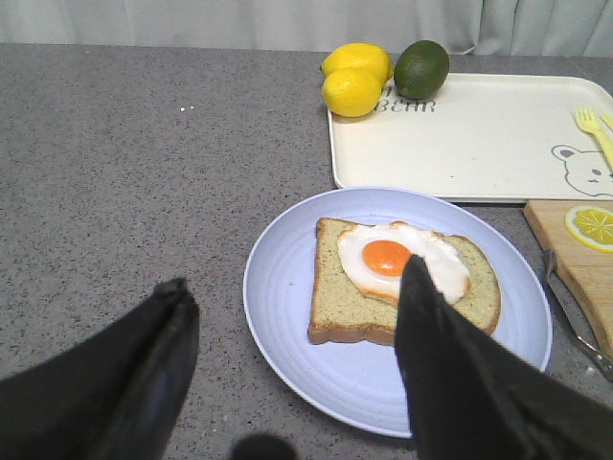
Input: distance from camera to the plate seen at (350, 380)?
Output: ~321mm
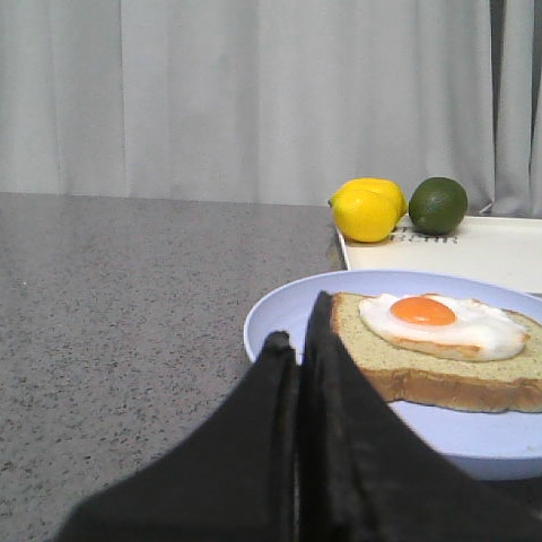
Input: distance from camera to the plate seen at (507, 445)?
Output: ~277mm
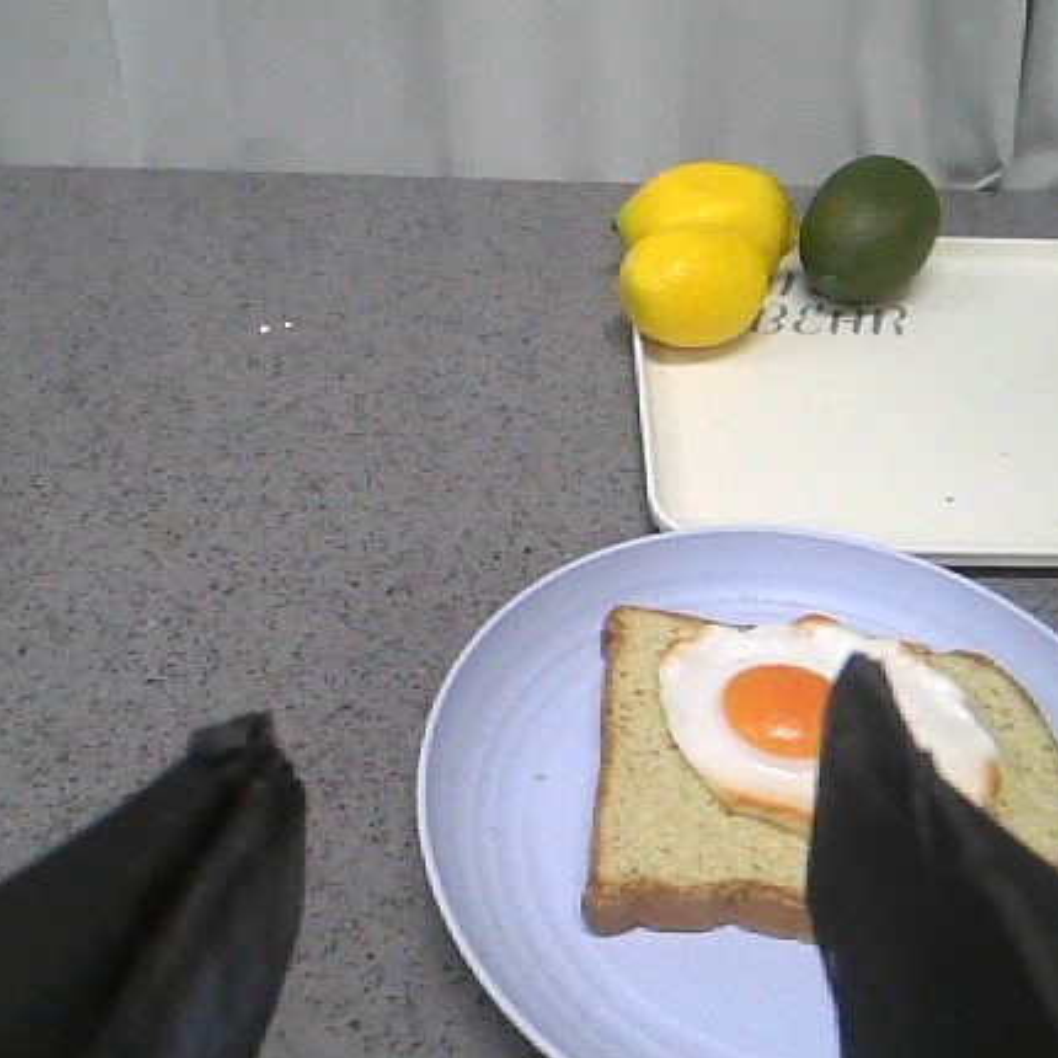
Input: distance from camera to the plate seen at (704, 1034)?
Output: ~320mm
